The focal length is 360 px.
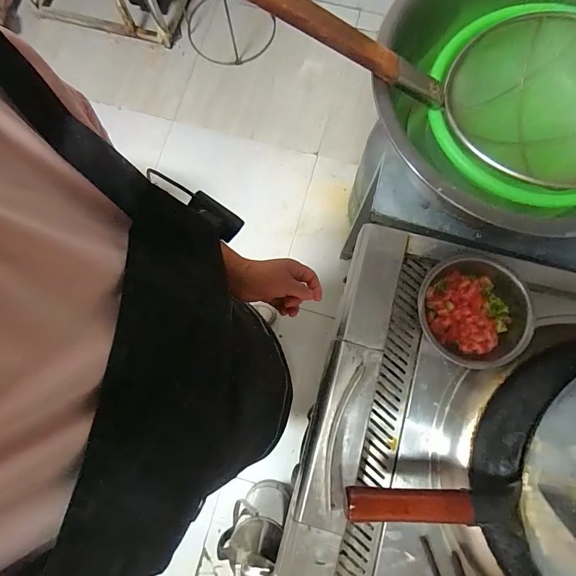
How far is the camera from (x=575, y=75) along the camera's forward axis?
0.536 m

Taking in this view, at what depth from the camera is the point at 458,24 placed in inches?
21.40

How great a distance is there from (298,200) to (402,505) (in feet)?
3.864

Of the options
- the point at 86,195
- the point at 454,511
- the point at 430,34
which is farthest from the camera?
the point at 430,34

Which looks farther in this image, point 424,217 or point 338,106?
point 338,106

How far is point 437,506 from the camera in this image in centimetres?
39.8

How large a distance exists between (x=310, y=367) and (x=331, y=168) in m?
0.775

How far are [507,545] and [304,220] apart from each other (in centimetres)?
110.9

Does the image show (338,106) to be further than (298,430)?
Yes

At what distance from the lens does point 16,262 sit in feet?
0.569

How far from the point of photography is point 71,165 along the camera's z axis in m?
0.209

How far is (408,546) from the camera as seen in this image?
50.7 centimetres

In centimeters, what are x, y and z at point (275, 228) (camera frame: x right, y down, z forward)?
(-4.8, -22.6, 136.5)

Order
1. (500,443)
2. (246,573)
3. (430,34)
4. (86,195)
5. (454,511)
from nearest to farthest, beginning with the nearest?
(86,195), (454,511), (500,443), (430,34), (246,573)

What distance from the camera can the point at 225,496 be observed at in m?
1.229

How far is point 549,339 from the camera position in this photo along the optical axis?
0.547m

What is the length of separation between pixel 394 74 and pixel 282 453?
1.106 metres

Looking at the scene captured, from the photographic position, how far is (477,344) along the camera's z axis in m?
0.528

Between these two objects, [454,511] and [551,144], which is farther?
[551,144]

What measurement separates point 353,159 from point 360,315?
1.038 m

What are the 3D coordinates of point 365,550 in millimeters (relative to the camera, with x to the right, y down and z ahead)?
(109, 371, 509)

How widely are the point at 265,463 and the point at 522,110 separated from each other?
3.701 ft

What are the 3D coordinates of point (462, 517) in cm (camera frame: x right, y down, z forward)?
(19.0, 24.9, 39.2)
